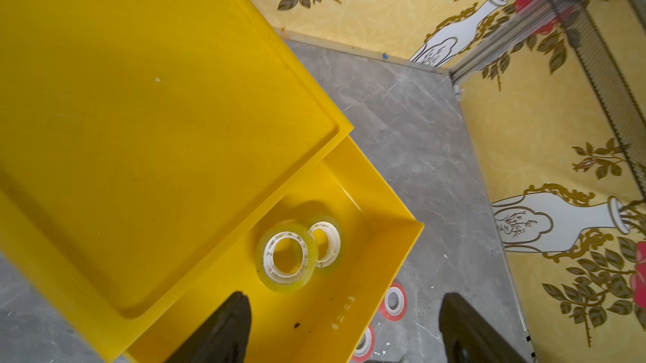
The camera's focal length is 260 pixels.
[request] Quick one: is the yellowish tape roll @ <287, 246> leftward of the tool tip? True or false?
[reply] True.
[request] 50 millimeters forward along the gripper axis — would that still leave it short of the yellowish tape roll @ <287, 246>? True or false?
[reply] True.
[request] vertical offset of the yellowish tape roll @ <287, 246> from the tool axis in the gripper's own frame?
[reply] 65 millimeters down.
